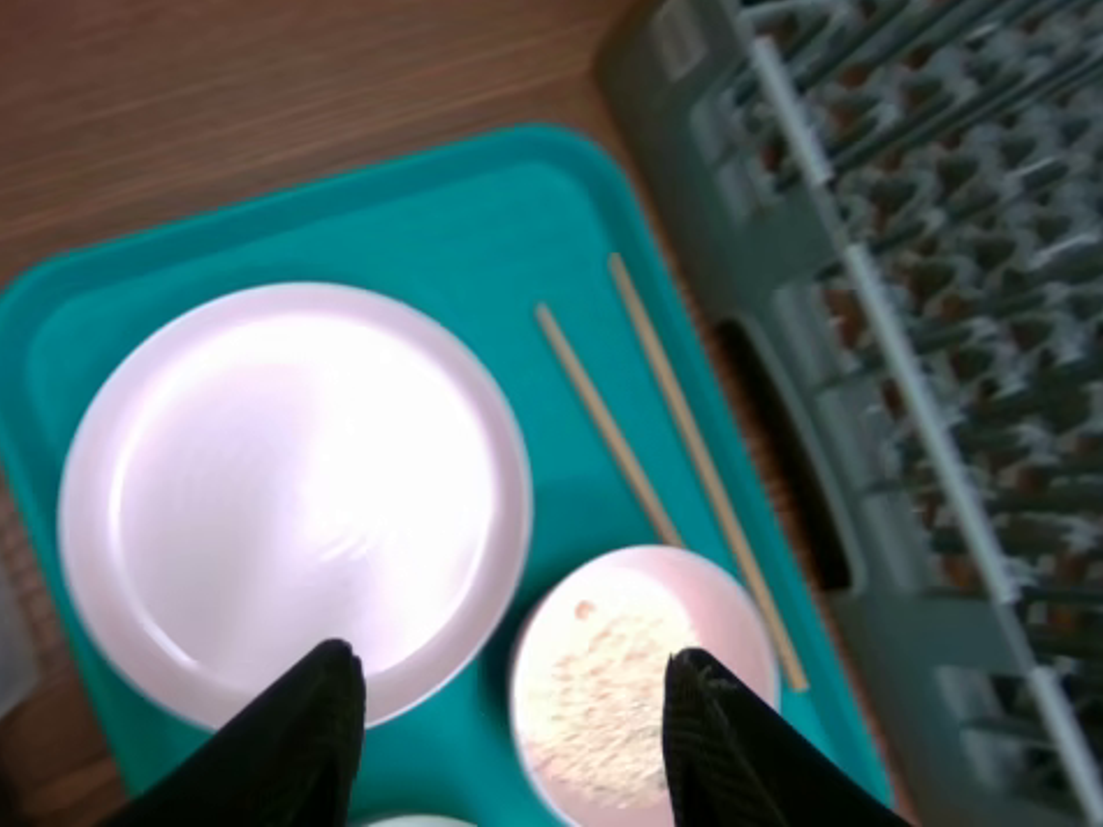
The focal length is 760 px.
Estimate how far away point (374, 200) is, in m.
0.357
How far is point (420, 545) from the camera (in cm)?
33.4
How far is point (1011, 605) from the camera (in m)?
0.305
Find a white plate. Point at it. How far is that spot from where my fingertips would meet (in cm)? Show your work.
Where the fingertips would meet: at (508, 680), depth ≈ 9.5 cm
White plate: at (295, 480), depth ≈ 32.4 cm
Ahead = object depth - fingertip depth = 32.4 - 9.5 = 22.9 cm
Right of the fingertips ≈ -9.4 cm
Down from the fingertips ≈ -0.5 cm
Total distance = √(ahead² + right² + down²) = √(22.9² + (-9.4)² + (-0.5)²) = 24.8 cm
